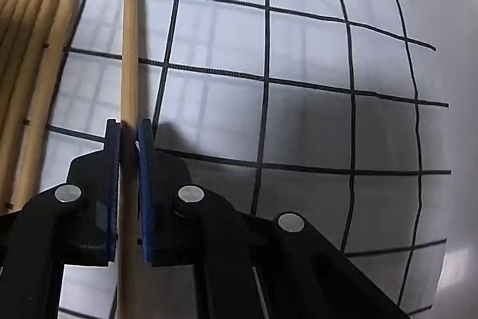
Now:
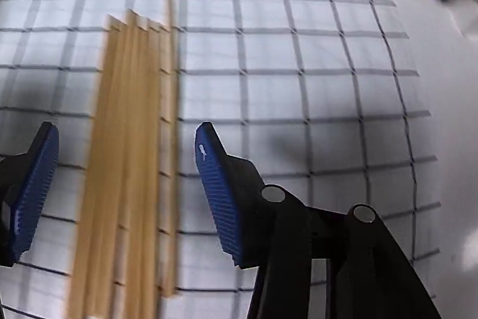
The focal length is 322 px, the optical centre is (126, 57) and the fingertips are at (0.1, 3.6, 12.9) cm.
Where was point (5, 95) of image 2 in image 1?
out of view
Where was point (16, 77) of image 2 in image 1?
out of view
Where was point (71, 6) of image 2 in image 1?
out of view
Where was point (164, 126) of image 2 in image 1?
[48, 55]
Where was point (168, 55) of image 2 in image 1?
out of view
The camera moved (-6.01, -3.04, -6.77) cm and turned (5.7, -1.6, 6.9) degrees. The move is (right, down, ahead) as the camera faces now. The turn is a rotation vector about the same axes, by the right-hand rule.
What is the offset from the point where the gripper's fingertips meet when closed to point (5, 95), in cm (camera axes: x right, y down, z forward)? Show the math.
Same point in image 1: out of view, so can't triangulate
Depth by eye ≈ 25.6 cm
Right of the camera ≈ -10.2 cm
Down from the camera ≈ 3.2 cm
From the fingertips = (right, down, depth) − fingertips = (-10.2, 3.2, 25.6) − (0.1, 3.6, 12.9) = (-10.3, -0.4, 12.7) cm
Between the fingers? no
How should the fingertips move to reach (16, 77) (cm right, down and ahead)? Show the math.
Same point in image 1: out of view, so can't triangulate
Depth by eye ≈ 26.3 cm
Right of the camera ≈ -9.4 cm
Down from the camera ≈ 1.7 cm
From the fingertips = (right, down, depth) − fingertips = (-9.4, 1.7, 26.3) − (0.1, 3.6, 12.9) = (-9.5, -1.9, 13.4) cm
Between the fingers? no
